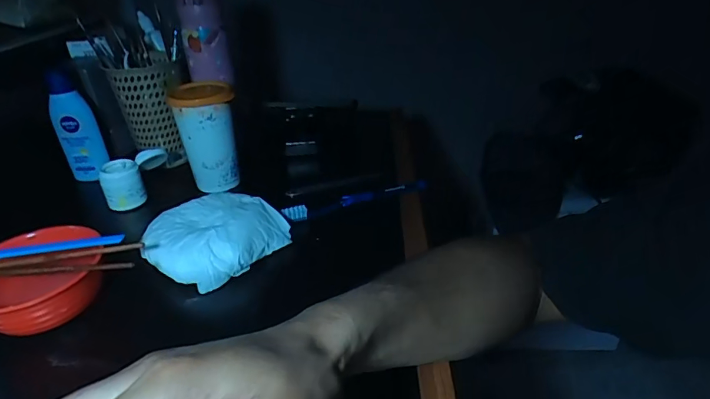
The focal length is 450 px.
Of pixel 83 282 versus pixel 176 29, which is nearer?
pixel 83 282

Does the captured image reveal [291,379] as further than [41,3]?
No

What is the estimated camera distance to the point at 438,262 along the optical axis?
325mm

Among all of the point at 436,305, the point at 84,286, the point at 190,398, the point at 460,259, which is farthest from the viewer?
the point at 84,286

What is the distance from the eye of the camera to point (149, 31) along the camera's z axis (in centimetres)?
66.7

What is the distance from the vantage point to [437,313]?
28.8 cm

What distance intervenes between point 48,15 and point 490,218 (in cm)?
90.6

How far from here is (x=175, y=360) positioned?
186 mm

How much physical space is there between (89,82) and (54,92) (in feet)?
0.185

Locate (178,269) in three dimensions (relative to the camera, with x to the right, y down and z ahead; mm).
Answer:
(-160, 64, 406)

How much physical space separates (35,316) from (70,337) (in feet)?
0.104

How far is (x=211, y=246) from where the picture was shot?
0.408 m

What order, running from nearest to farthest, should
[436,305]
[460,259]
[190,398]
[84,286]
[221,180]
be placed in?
[190,398] < [436,305] < [460,259] < [84,286] < [221,180]

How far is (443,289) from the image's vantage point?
0.968 feet

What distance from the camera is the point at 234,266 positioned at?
0.417 meters

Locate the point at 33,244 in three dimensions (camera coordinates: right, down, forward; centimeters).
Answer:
(-28.1, 3.9, 39.4)

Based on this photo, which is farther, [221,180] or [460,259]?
[221,180]

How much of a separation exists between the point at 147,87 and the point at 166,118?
1.86 inches

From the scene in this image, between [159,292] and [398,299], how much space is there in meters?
0.261

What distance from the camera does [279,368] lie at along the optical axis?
19.5cm

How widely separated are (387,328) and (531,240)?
7.27 inches

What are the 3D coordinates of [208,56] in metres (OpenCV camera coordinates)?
(-0.199, -0.195, 0.612)

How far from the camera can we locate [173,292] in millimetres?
431
